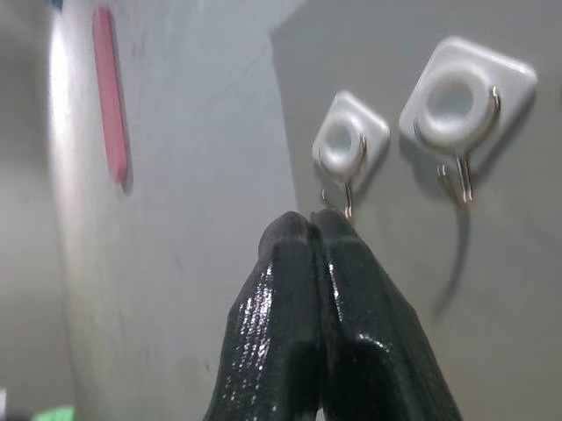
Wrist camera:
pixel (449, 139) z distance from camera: 139 millimeters
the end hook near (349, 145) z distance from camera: 180 millimeters
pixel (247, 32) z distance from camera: 263 millimeters
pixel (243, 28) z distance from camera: 266 millimeters
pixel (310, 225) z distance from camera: 85 millimeters
